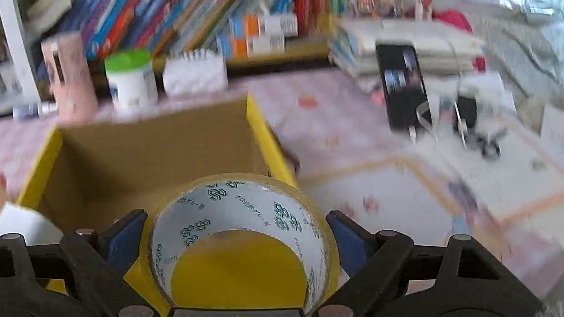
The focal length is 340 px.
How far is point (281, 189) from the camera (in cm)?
13.6
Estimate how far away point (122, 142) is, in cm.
38.8
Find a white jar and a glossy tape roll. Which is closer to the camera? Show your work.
White jar: pixel (129, 73), depth: about 58.9 cm
Glossy tape roll: pixel (225, 202), depth: about 14.5 cm
Depths: 14.5 < 58.9
Closer to the camera: glossy tape roll
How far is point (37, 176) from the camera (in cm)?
29.4
